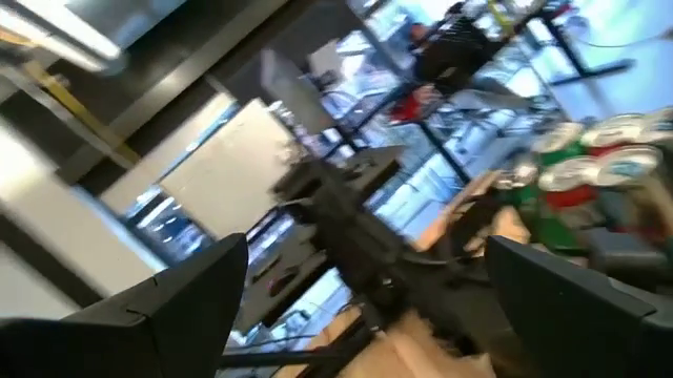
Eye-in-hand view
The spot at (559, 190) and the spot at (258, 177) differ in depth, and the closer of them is the spot at (559, 190).
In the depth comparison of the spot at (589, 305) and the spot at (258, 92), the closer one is the spot at (589, 305).
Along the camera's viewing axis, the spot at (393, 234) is 37cm out.
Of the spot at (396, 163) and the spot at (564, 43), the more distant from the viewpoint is the spot at (564, 43).
